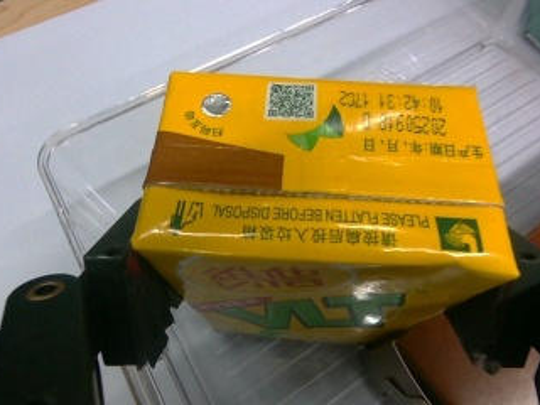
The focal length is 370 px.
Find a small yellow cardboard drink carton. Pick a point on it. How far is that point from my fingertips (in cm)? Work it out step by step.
Where the fingertips would meet: at (297, 227), depth ≈ 11.4 cm
Small yellow cardboard drink carton: at (323, 228), depth ≈ 6.4 cm
Ahead = object depth − fingertip depth = 6.4 − 11.4 = -5.0 cm
Right of the fingertips ≈ 0.0 cm
Down from the fingertips ≈ -0.3 cm
Distance = √(ahead² + right² + down²) = √((-5.0)² + 0.0² + (-0.3)²) = 5.0 cm
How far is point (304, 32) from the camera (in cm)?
24.4
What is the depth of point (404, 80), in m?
0.223
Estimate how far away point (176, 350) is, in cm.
15.9
